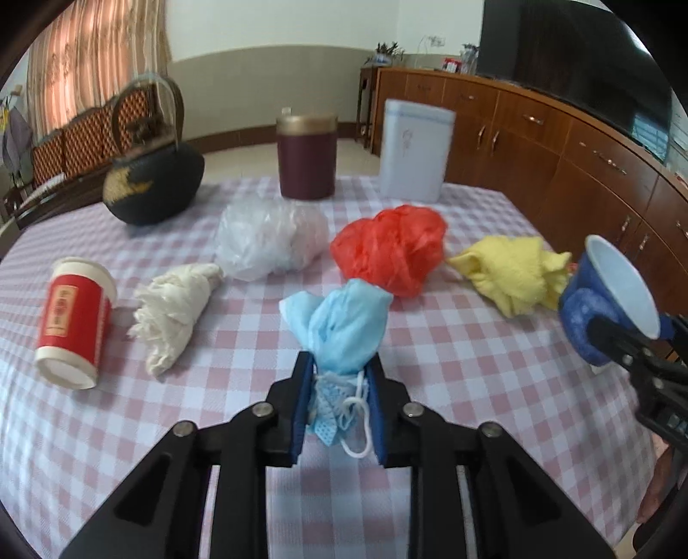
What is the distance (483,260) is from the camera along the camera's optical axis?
16.7 centimetres

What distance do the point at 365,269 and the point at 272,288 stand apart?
7.3 centimetres

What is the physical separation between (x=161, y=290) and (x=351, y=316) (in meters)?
0.119

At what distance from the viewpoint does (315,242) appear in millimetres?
198

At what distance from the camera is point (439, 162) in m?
0.272

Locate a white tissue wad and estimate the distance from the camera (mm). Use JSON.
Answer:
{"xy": [176, 310], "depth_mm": 141}

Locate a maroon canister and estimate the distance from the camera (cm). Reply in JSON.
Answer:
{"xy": [308, 157], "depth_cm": 25.9}

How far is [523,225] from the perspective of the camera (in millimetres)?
303

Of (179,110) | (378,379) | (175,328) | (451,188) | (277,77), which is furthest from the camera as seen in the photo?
(277,77)

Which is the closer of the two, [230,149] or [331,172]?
[331,172]

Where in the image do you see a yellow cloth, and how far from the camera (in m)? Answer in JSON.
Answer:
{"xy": [512, 275], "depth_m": 0.152}

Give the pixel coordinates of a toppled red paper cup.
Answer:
(73, 323)

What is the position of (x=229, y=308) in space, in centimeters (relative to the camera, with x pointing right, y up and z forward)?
(-7.7, -1.1, 18.0)

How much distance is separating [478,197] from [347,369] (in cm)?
37.4

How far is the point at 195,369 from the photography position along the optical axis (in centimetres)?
14.3

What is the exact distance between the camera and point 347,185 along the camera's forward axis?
0.333 m

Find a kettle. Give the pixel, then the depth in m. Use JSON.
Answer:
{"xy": [151, 189], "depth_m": 0.217}

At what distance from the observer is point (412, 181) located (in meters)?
0.294

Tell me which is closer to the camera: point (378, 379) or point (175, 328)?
point (378, 379)

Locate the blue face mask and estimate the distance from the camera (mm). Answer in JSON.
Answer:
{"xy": [344, 327], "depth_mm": 105}

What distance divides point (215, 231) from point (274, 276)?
4.13 inches

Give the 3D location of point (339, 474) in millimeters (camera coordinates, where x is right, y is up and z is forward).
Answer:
(1, -90, 107)

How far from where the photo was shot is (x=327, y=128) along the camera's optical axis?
0.245 m
